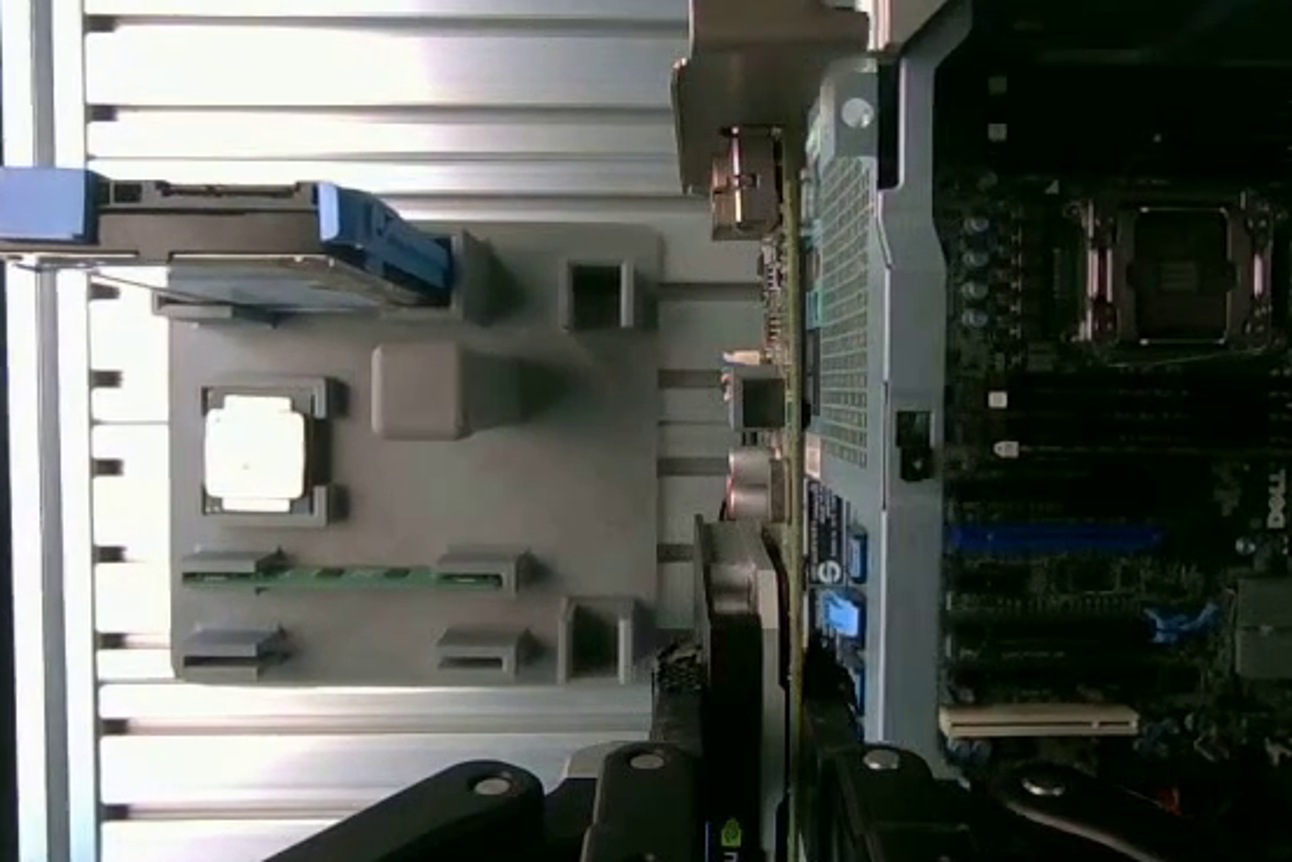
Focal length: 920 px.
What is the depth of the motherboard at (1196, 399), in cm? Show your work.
True size: about 30.7 cm
Edges: (1196, 73), (1196, 758)
Apparent size = 758 - 73 = 685 px
Distance from the camera = focal length * true size / apparent size = 920 * 30.7 / 685 = 41.2 cm
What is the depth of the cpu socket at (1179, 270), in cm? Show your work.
True size: about 8.4 cm
Edges: (1085, 270), (1269, 270)
Apparent size = 1269 - 1085 = 184 px
Distance from the camera = focal length * true size / apparent size = 920 * 8.4 / 184 = 42.0 cm
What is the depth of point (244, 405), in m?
0.395
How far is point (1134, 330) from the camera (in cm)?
40.3
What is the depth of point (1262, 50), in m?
0.384
